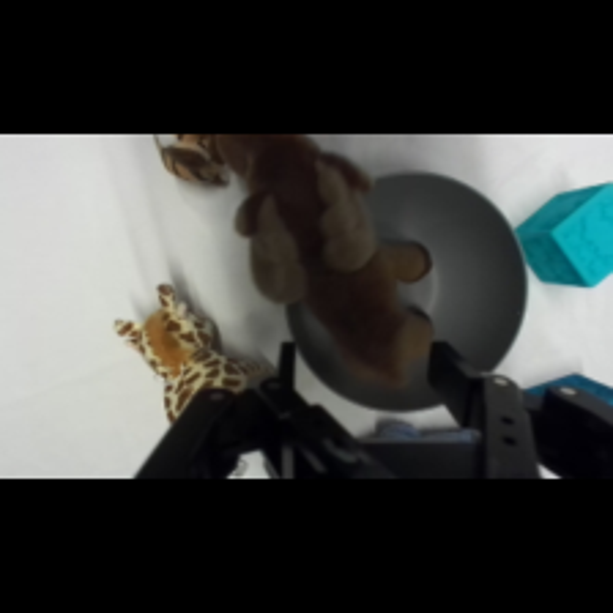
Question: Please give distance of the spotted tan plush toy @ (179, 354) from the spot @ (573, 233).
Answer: around 0.310 metres

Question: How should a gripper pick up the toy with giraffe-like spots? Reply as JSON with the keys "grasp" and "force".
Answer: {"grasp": "close the fingers around the middle of its body", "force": "gentle, since it looks soft"}

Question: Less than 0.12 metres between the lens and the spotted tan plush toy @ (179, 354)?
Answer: no

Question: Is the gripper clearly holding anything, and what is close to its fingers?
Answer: It isn't clear that the gripper is holding anything, but a brown plush toy is close to its fingers.

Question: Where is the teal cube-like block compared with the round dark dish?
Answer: The teal block is next to the dish, on its right.

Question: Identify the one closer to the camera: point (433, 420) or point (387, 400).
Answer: point (387, 400)

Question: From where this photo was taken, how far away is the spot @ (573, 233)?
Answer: around 0.249 metres

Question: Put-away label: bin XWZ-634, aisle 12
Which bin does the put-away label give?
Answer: The label gives bin XWZ-634.

